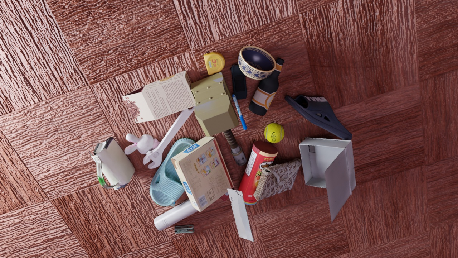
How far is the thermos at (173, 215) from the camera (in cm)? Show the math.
Edges: (154, 225), (192, 205)
Real size parallel to the image plane ≈ 15.5 cm
Size in the image = √((192 - 154)² + (225 - 205)²) = 43 px
Focal length ≈ 330 px
Depth = focal length × real size / size in the image = 330 × 15.5 / 43 = 119.0 cm
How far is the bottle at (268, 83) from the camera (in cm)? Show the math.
Edges: (282, 59), (254, 113)
Real size parallel to the image plane ≈ 18.9 cm
Size in the image = √((282 - 254)² + (113 - 59)²) = 61 px
Depth = focal length × real size / size in the image = 330 × 18.9 / 61 = 102.2 cm
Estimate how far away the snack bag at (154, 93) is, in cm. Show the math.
Edges: (126, 106), (190, 82)
Real size parallel to the image plane ≈ 20.8 cm
Size in the image = √((190 - 126)² + (106 - 82)²) = 68 px
Depth = focal length × real size / size in the image = 330 × 20.8 / 68 = 100.9 cm
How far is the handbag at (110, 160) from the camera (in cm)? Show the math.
Edges: (100, 142), (122, 187)
Real size parallel to the image plane ≈ 15.8 cm
Size in the image = √((122 - 100)² + (187 - 142)²) = 50 px
Depth = focal length × real size / size in the image = 330 × 15.8 / 50 = 104.3 cm
